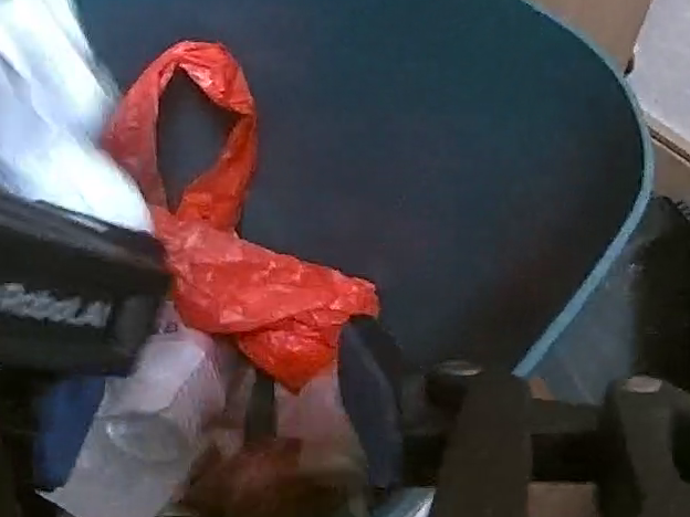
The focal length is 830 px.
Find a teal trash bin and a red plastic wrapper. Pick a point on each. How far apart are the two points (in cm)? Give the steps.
Teal trash bin: pixel (455, 149), depth ≈ 29.1 cm
Red plastic wrapper: pixel (283, 308), depth ≈ 34.9 cm
Difference across the image ≈ 9.1 cm
Depth difference = 34.9 - 29.1 = 5.8 cm
Distance = √(difference across the image² + depth difference²) = √(9.1² + 5.8²) = 10.8 cm
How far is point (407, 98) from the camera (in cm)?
30.1
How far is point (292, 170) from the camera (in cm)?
37.3
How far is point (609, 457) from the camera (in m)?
0.08
